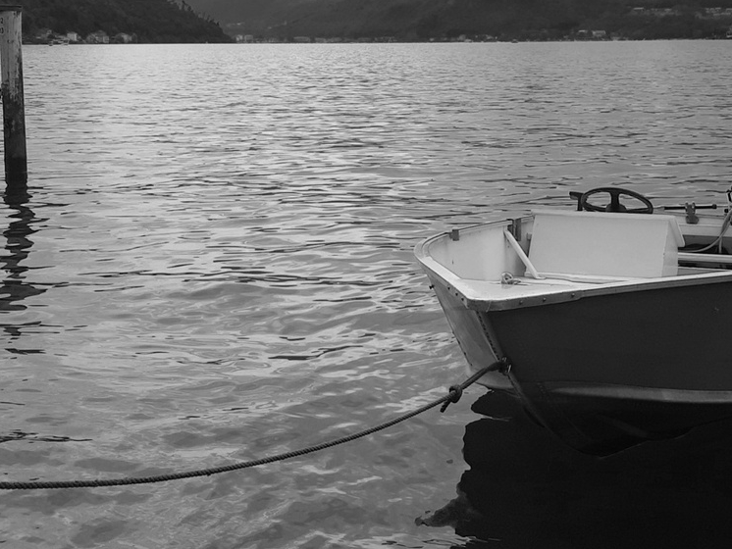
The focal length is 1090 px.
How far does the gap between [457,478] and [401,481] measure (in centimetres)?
42

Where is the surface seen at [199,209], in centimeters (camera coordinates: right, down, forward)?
(-306, -124, 2059)

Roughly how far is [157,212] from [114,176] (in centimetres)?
603

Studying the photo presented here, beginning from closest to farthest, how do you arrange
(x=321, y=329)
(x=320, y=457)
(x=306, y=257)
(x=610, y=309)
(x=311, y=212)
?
1. (x=610, y=309)
2. (x=320, y=457)
3. (x=321, y=329)
4. (x=306, y=257)
5. (x=311, y=212)

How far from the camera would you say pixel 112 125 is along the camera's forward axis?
4147 cm

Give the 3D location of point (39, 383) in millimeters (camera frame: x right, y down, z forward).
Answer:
(-2916, 967, 10184)

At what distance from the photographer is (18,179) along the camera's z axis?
22932mm

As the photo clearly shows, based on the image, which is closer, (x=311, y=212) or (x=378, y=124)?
(x=311, y=212)

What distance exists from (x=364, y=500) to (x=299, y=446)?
1084 mm

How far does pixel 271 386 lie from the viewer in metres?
10.0

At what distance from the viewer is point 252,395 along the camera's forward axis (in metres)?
9.76

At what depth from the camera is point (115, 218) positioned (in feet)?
64.8

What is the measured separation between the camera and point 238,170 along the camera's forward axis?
2696cm

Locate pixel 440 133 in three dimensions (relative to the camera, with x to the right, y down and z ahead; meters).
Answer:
(2.48, -4.69, 35.99)

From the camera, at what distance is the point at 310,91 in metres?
67.0

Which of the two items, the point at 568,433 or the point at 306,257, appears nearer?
the point at 568,433

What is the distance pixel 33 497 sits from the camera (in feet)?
25.8

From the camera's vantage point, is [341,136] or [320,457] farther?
[341,136]

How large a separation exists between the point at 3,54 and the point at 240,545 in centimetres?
1759

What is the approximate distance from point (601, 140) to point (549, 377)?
1063 inches

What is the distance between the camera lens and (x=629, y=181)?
2349 cm

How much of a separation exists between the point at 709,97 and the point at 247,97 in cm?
2547

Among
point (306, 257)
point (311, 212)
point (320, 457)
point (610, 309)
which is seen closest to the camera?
point (610, 309)
